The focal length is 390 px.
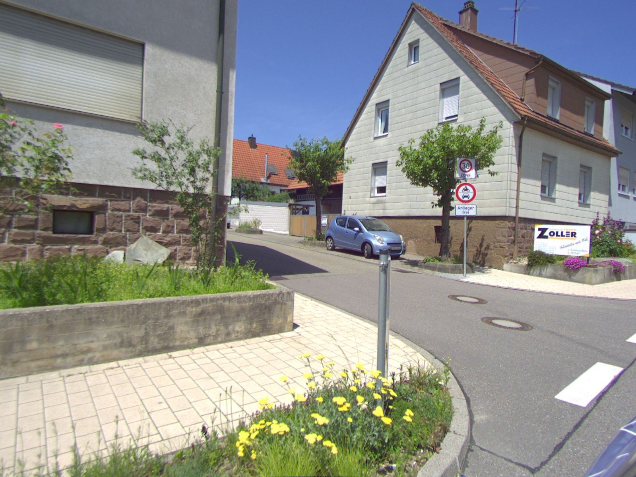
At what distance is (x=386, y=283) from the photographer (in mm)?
9195

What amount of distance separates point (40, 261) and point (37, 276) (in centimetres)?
105

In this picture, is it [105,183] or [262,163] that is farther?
[262,163]

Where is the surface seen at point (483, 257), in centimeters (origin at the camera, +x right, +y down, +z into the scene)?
(587, 66, 1399)

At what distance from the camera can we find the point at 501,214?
13483mm

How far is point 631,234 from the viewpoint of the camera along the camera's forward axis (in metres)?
17.1

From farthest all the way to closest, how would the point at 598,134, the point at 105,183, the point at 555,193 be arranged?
the point at 598,134
the point at 555,193
the point at 105,183

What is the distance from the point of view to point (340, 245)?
51.4ft

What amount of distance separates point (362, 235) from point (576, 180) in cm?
927

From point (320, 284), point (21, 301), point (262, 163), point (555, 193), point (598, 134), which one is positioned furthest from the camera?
point (262, 163)

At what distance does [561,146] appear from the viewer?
1505cm

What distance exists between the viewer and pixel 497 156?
44.4 feet

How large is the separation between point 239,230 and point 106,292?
1968 cm

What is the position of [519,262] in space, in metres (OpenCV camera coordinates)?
(6.69, 0.76, 13.14)

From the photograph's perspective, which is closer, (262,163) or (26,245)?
(26,245)

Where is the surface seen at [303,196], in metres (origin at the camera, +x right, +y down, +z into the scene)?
(-1.19, -3.29, 32.27)

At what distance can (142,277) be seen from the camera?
4763 millimetres

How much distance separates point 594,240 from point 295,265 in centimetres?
1139

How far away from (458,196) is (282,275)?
18.4 ft

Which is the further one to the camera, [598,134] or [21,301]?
[598,134]

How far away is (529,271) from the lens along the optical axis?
499 inches

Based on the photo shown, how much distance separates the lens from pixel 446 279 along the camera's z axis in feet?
34.5

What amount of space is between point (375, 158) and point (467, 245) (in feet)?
20.1
